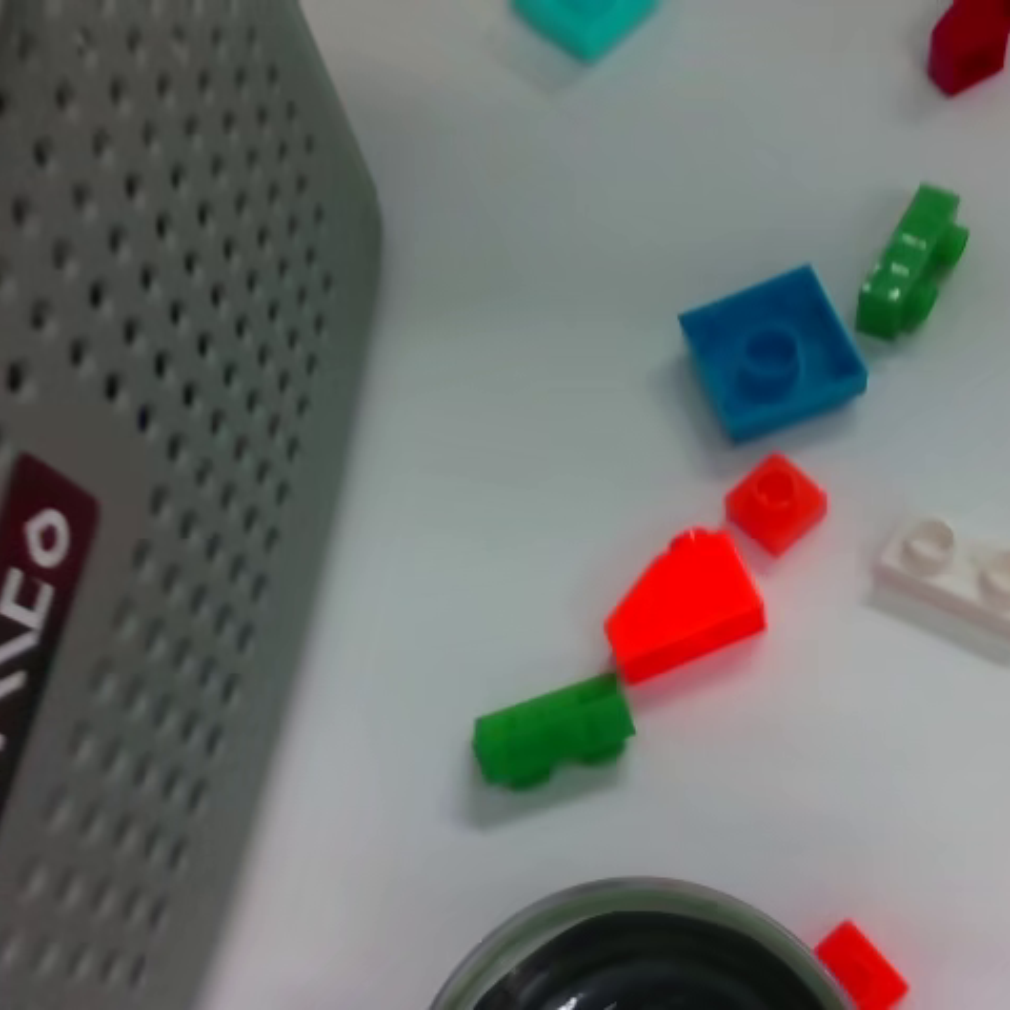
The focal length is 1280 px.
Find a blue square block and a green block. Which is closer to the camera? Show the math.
Blue square block: at (775, 356), depth ~ 28.4 cm
Green block: at (575, 724), depth ~ 25.1 cm
Compare the depths: 25.1 < 28.4
Closer to the camera: green block
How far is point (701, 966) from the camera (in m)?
0.220
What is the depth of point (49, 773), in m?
0.192
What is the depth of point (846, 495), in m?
0.275
